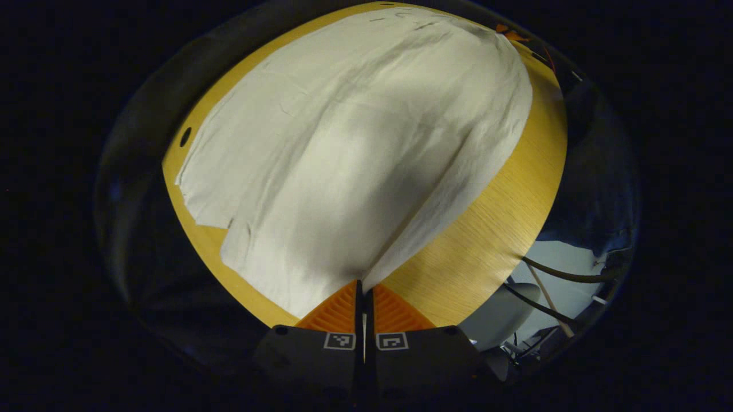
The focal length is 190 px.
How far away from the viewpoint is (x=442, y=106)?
135 mm

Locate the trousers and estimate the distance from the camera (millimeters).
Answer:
[355,149], 147 millimeters

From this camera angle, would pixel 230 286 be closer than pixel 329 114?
No

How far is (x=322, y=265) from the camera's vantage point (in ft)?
0.525

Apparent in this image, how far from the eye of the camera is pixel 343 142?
0.149 metres

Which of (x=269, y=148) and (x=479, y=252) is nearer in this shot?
(x=479, y=252)

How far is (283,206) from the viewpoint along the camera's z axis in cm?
16.2

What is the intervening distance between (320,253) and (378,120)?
0.145m

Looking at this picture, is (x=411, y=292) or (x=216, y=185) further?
(x=216, y=185)

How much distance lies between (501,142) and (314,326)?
0.694 ft

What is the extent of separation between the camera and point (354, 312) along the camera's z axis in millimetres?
94

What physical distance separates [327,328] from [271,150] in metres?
0.182

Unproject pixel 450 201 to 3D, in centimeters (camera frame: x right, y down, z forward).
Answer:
(6.7, -0.8, 13.6)

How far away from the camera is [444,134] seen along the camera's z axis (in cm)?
13.5

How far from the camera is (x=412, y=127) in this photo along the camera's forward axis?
14.0cm

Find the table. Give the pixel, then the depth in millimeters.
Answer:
[492, 229], 132 millimeters

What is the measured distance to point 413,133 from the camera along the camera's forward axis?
14.0 centimetres

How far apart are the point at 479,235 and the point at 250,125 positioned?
28.4 cm

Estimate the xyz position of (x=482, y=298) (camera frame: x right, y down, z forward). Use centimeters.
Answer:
(11.5, 10.1, 13.5)
